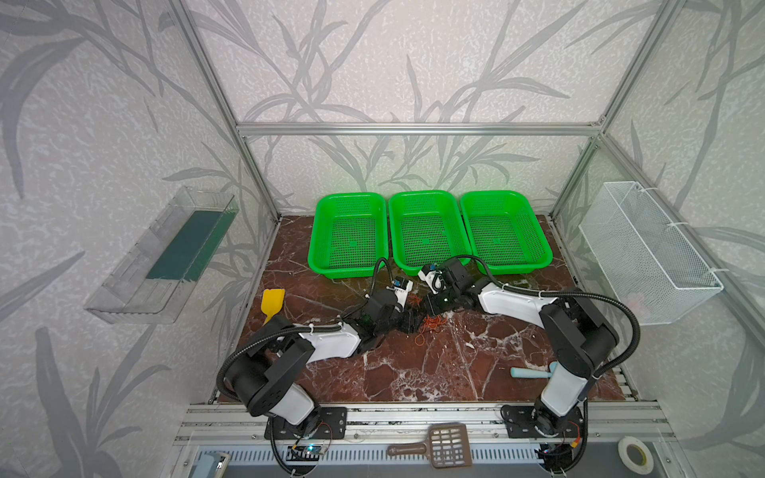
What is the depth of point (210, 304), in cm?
87.6
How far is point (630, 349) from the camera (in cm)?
48.0
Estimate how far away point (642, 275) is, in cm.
80.5
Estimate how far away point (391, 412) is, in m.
0.782
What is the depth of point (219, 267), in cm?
92.0
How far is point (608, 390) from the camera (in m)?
0.810
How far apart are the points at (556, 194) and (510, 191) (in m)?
0.193
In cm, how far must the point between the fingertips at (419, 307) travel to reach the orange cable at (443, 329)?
10.4
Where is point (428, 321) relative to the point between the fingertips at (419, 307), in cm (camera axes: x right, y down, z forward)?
2.9, 4.0, -1.2
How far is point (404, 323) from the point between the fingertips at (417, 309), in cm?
10.5
